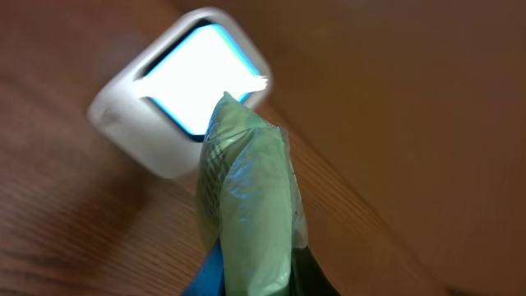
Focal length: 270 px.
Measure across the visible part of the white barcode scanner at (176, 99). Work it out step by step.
True span ~ 14.4 cm
Edges: (125, 151), (243, 33)
Span in pixels = sqrt((243 - 125)**2 + (151 - 33)**2) = 167 px
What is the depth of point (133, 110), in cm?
19.4
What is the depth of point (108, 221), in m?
0.223
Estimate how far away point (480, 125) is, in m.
0.264
